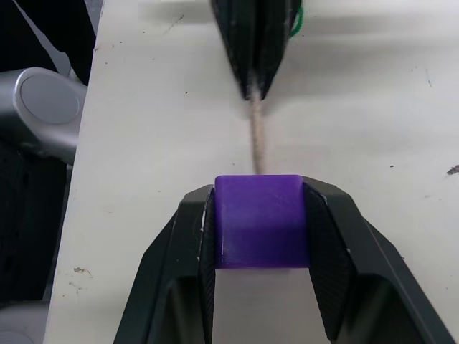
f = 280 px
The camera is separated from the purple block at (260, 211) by 3.3 inches.
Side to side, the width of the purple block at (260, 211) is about 1.0 inches.
